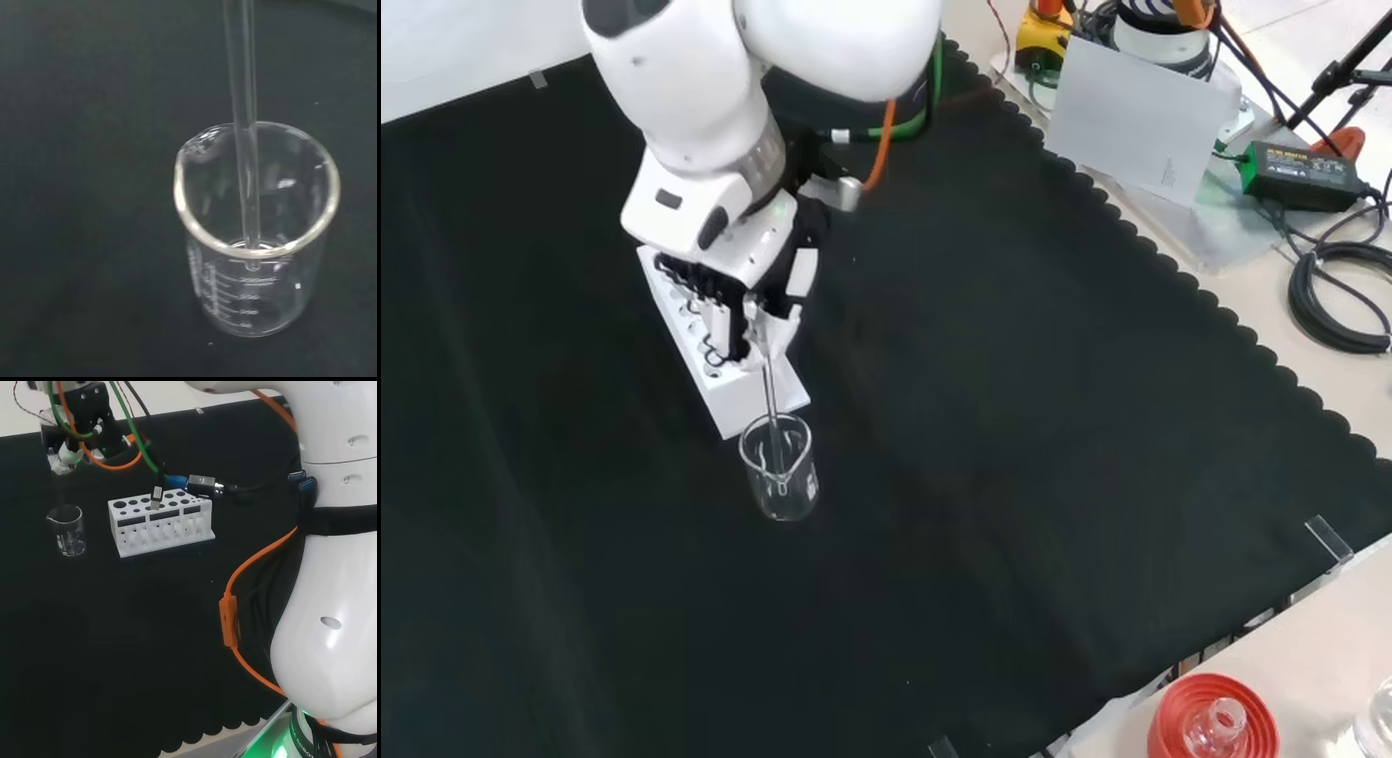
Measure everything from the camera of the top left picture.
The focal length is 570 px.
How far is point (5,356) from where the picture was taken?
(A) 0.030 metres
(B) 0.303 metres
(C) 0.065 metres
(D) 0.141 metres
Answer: B
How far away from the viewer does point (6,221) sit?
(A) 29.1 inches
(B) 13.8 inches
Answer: B
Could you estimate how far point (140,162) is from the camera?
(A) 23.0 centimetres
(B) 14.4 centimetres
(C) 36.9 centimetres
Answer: C
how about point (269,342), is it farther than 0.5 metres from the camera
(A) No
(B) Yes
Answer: A
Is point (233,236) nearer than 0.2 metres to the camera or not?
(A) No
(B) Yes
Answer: A
